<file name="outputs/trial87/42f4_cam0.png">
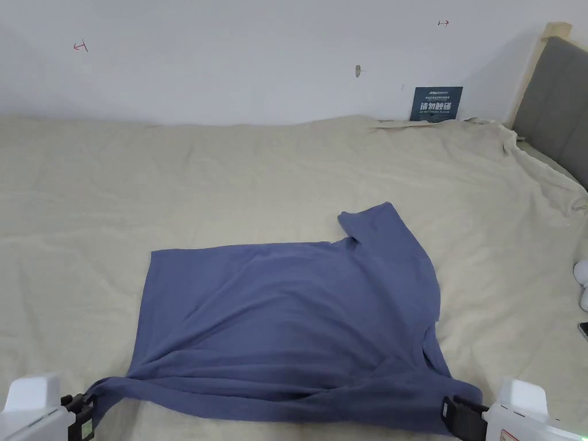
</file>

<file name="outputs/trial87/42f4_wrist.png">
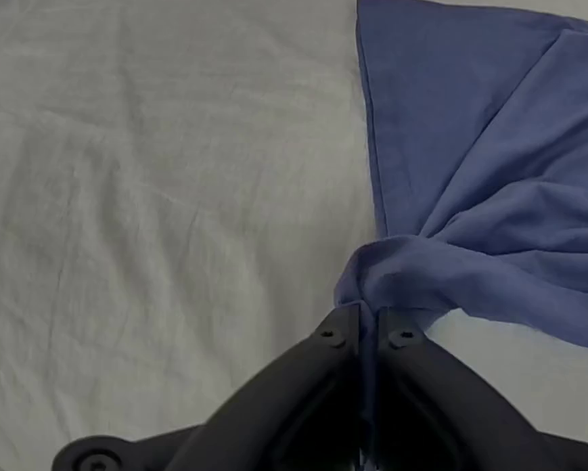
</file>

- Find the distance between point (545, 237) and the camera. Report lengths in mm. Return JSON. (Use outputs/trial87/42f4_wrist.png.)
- {"answer_mm": 205}
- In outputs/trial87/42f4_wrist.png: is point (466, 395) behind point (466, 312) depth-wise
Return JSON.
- {"answer": false}
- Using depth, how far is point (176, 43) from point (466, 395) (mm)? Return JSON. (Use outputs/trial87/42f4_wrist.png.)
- {"answer_mm": 403}
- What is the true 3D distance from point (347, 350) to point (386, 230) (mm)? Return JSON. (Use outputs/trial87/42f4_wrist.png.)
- {"answer_mm": 149}
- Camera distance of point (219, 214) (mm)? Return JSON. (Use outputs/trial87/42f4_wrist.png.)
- {"answer_mm": 251}
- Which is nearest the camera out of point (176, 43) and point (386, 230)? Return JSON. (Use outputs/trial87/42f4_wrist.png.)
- {"answer": "point (386, 230)"}
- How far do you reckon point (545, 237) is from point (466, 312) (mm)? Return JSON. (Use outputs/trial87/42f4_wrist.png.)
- {"answer_mm": 74}
